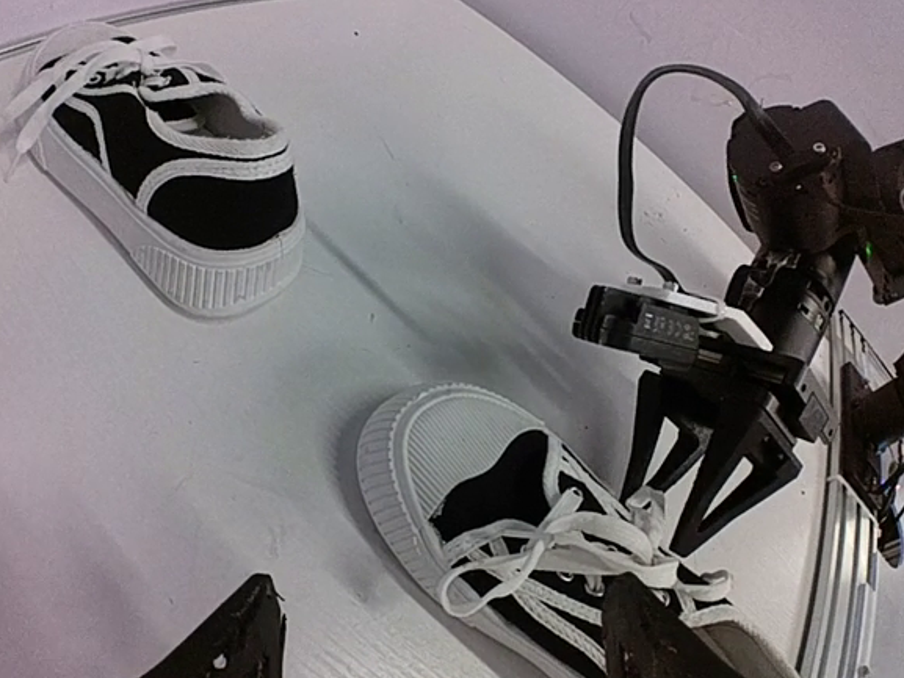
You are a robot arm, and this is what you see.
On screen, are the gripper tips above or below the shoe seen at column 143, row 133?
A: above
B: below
B: below
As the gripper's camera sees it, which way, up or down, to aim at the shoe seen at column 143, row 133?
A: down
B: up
B: up
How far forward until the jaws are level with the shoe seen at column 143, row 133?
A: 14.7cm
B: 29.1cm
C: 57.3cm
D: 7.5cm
A: 14.7cm
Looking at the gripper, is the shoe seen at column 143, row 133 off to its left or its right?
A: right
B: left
B: left
